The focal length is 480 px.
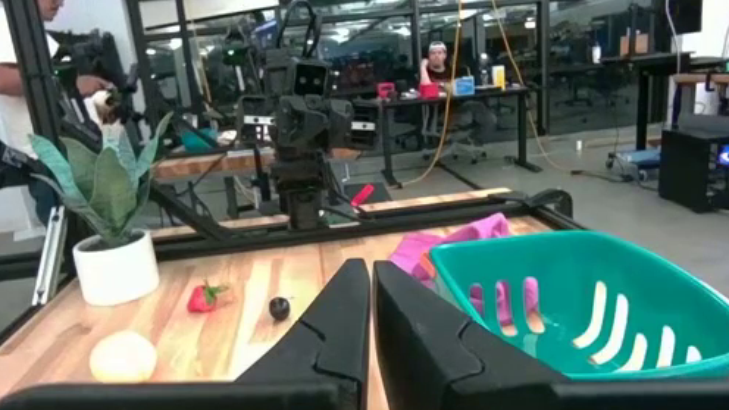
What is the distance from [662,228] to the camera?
304.6 cm

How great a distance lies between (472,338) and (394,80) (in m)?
4.402

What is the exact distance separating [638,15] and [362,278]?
5077 mm

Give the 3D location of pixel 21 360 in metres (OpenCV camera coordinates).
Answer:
(-0.362, 0.165, 0.483)

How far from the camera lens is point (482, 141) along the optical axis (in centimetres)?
480.9

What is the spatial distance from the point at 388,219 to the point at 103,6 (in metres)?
2.173

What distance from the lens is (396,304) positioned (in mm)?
83

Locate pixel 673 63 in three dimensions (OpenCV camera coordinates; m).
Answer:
(2.322, -1.063, 3.715)

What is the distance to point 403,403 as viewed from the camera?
0.264ft

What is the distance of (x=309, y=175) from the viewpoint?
28.76 inches

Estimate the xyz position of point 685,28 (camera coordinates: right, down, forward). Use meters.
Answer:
(2.355, -1.298, 3.629)

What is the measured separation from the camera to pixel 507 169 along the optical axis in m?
4.491

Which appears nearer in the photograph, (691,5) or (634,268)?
(634,268)

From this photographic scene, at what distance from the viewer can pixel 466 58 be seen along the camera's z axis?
436.9cm

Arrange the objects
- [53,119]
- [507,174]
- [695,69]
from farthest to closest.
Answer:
[507,174] > [695,69] > [53,119]

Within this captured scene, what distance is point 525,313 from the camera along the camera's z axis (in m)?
0.484

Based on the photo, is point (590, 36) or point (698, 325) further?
point (590, 36)

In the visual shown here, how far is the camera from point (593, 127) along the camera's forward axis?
483.3 cm

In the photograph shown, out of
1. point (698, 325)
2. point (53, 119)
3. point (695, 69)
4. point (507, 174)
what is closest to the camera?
point (698, 325)

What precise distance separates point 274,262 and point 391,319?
639 millimetres

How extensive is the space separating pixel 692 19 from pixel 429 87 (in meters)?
1.933

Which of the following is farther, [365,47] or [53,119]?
[365,47]

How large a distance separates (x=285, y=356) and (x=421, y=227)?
739 millimetres
